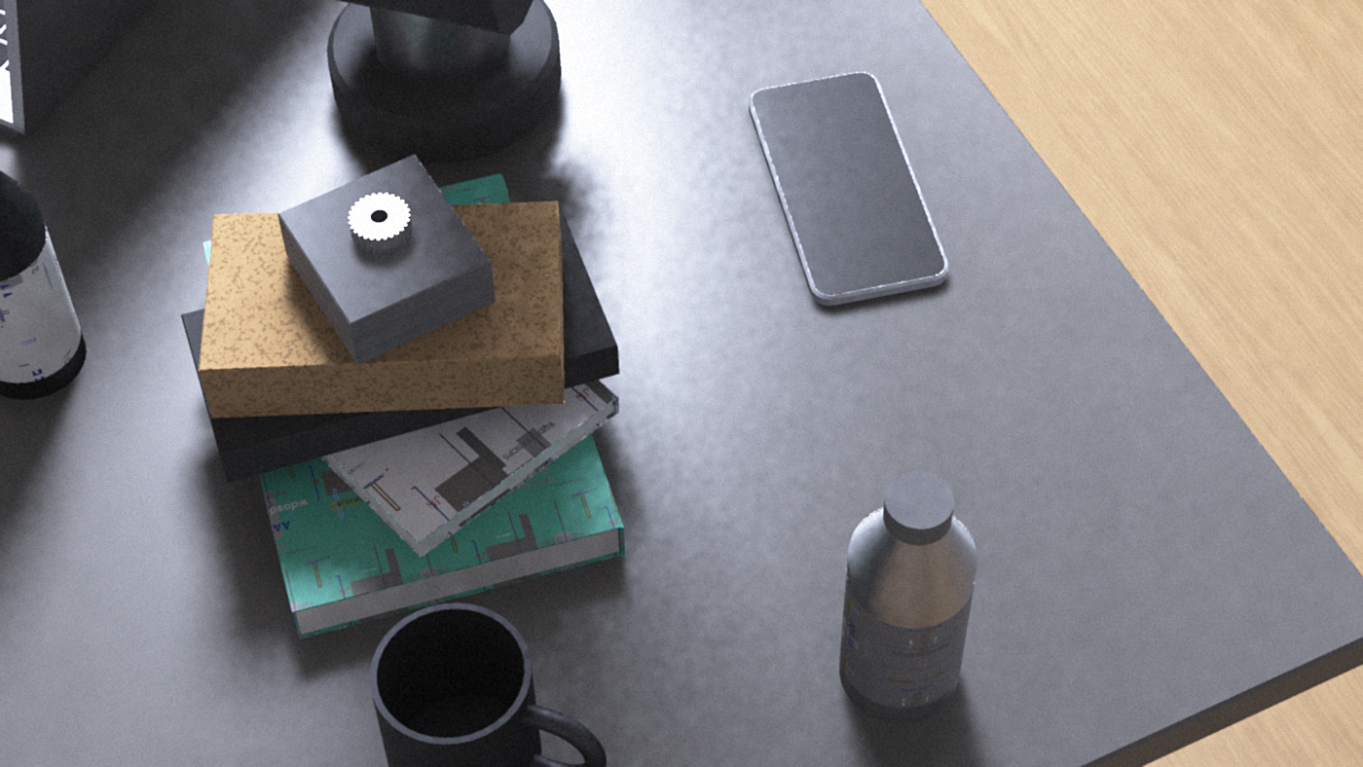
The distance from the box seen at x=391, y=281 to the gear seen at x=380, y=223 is 3.0cm.
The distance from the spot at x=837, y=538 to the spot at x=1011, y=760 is 14.5cm.
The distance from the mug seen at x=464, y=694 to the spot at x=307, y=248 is 22.4cm.
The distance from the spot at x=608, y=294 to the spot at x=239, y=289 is 21.6cm.
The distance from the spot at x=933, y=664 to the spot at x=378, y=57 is 49.0cm.
